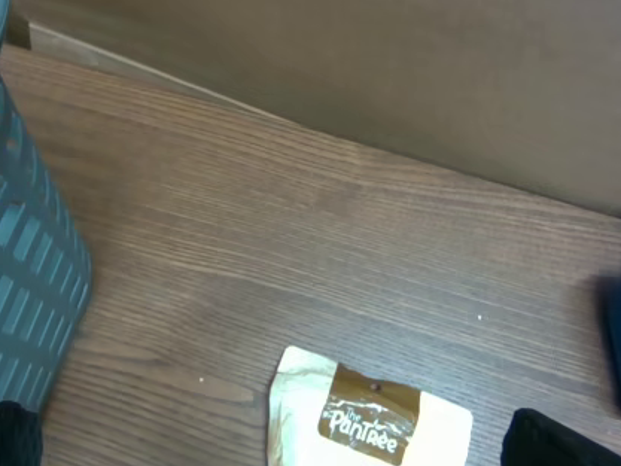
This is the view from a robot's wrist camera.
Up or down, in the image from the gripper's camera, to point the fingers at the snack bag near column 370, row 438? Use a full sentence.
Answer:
In this camera frame, the fingers aim at the snack bag near column 370, row 438 once they move down.
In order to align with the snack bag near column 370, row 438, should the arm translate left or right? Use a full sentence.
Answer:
In this image, the snack bag near column 370, row 438 sits on the gripper's right.
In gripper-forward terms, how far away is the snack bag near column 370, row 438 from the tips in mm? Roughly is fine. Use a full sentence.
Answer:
Along the tool axis, the snack bag near column 370, row 438 sits beyond the tool tip by 192 mm.
